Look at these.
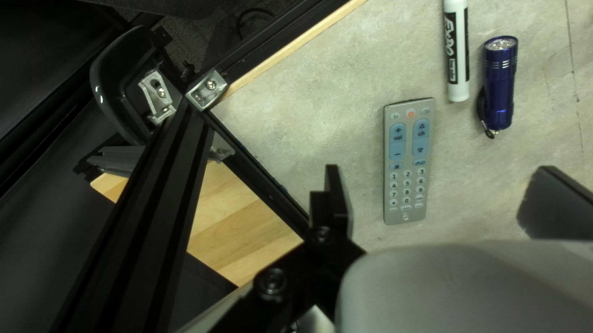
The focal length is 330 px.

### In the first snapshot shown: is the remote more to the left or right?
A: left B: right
B

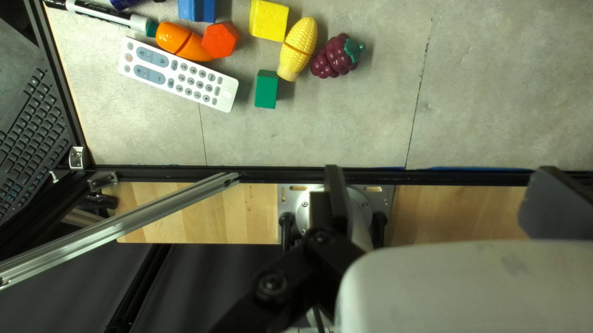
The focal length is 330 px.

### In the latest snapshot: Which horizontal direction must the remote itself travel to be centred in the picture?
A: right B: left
A

